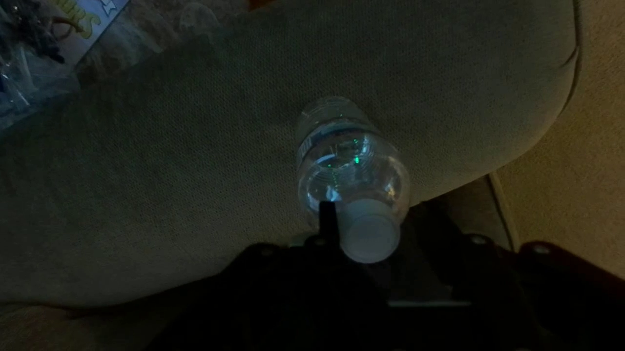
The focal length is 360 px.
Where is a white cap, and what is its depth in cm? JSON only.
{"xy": [367, 223], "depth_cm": 15.5}
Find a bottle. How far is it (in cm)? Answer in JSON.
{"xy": [352, 173], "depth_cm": 18.3}
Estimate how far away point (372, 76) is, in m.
0.330
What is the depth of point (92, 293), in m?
0.427
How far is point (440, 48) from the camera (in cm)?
32.0
